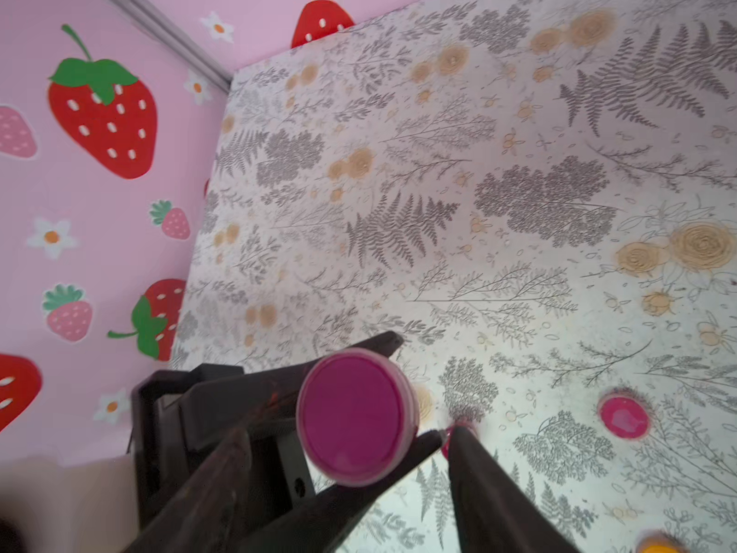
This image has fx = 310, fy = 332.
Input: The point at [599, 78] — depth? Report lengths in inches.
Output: 13.4
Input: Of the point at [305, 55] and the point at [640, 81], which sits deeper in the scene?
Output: point at [305, 55]
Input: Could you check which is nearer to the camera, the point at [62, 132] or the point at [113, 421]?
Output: point at [62, 132]
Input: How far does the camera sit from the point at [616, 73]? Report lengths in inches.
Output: 13.2
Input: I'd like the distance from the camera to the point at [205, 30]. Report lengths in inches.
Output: 22.7
